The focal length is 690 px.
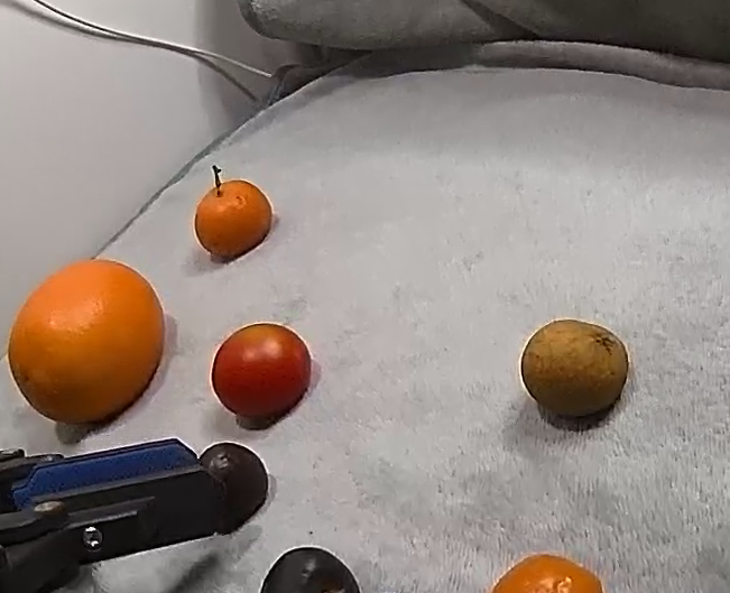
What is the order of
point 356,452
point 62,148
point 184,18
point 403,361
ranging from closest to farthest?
1. point 356,452
2. point 403,361
3. point 62,148
4. point 184,18

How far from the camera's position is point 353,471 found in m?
0.190

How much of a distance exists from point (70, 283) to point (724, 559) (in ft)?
0.833

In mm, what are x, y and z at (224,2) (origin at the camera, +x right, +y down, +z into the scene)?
(-109, -212, 460)

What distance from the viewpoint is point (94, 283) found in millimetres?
269

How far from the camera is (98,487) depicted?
0.160 metres

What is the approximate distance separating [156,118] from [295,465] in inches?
12.94

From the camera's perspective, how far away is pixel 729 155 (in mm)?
225

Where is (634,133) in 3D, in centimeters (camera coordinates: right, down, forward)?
(10.4, -6.9, 26.0)

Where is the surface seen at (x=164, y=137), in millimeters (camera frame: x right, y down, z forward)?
(-141, -113, 458)

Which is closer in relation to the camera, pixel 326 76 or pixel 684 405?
pixel 684 405

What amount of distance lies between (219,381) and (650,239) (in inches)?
5.79

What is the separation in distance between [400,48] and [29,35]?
237mm

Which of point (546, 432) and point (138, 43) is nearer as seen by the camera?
point (546, 432)

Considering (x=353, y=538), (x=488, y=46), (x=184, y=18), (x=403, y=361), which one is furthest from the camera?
(x=184, y=18)

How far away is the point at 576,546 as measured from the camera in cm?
14.1

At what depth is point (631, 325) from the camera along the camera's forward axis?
18.4cm

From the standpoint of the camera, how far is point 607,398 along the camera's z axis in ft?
0.529

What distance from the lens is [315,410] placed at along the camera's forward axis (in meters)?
0.219

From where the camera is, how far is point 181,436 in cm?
24.3

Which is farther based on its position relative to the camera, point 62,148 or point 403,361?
point 62,148

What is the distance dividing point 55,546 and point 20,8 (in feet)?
1.197

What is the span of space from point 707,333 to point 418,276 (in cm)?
10.7
